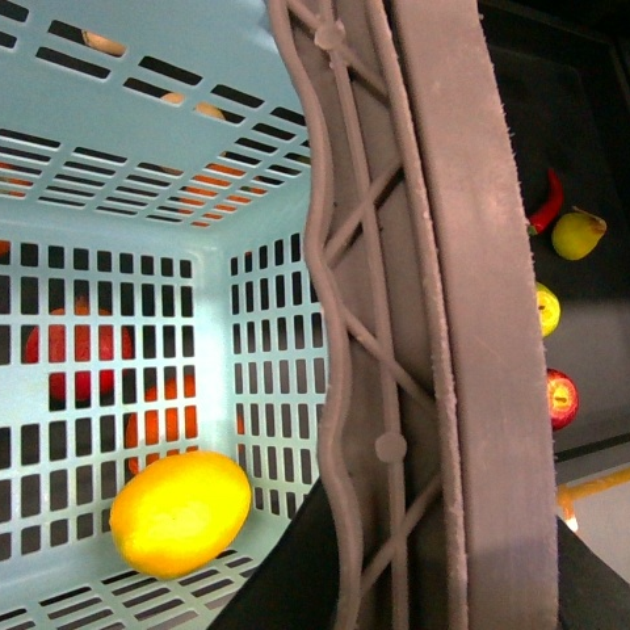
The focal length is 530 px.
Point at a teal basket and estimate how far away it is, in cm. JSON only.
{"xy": [96, 189], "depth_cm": 27.6}
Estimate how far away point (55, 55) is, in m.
0.173
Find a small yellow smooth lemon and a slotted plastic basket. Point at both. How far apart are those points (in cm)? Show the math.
Small yellow smooth lemon: pixel (181, 511), depth ≈ 28.0 cm
Slotted plastic basket: pixel (163, 213), depth ≈ 31.2 cm
Gap across the image ≈ 16.8 cm
Depth gap = 31.2 - 28.0 = 3.2 cm
Total distance = √(gap across the image² + depth gap²) = √(16.8² + 3.2²) = 17.1 cm
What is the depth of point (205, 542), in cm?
28.3
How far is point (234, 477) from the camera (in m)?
0.307
